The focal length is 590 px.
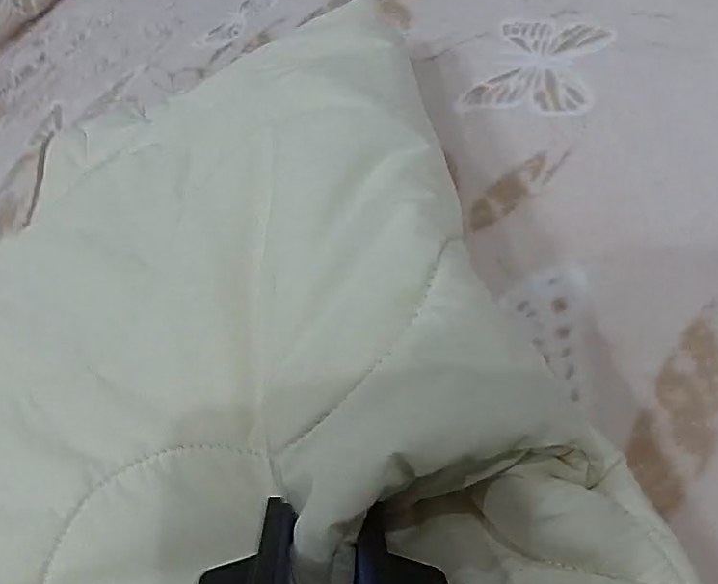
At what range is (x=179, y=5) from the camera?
1.604ft

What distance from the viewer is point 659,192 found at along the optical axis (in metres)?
0.154

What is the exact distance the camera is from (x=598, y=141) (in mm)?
175

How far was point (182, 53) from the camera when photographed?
392 mm

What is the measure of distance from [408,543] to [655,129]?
0.480 feet

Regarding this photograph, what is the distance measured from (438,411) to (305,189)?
8.6 cm

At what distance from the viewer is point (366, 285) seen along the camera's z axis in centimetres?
13.7

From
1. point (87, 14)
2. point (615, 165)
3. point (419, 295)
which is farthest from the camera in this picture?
point (87, 14)

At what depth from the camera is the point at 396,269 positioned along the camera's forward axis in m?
0.134

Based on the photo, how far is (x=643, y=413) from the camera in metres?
0.121

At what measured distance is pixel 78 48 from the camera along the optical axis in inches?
23.32

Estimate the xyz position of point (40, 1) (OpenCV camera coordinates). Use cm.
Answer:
(-63.0, -62.1, 99.7)

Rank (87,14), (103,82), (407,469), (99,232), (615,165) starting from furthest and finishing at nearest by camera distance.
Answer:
(87,14), (103,82), (99,232), (615,165), (407,469)

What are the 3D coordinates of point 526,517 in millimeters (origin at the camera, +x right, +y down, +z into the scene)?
(31, 40, 99)

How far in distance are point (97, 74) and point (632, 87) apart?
449mm

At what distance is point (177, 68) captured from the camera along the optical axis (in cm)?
37.4

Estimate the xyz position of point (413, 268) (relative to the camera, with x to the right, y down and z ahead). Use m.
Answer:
(0.012, -0.005, 0.132)

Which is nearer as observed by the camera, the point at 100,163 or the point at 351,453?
the point at 351,453

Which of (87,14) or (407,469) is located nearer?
(407,469)

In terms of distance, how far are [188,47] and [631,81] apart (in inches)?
12.38

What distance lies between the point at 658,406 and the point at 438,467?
5.7 cm

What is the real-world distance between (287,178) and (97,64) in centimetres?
43.1

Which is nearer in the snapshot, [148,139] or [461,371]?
[461,371]
